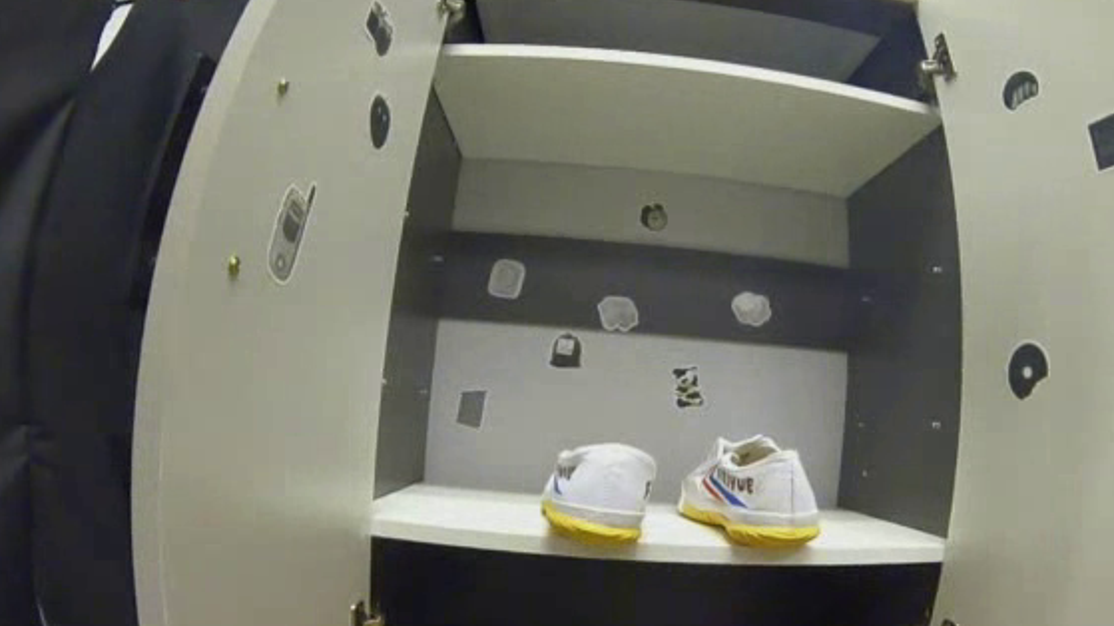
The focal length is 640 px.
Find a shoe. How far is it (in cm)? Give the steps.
Position in the image: (602, 471)
Edge pixels: (549, 477), (644, 501)
Span in the image = sqrt((644 - 549)^2 + (501 - 477)^2) = 98 px
Real span ≈ 7.1 cm
Depth = focal length * real span / span in the image = 640 * 7.1 / 98 = 46.4 cm
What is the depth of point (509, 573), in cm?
72.2
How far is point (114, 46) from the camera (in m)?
0.883
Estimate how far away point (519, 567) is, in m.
0.722
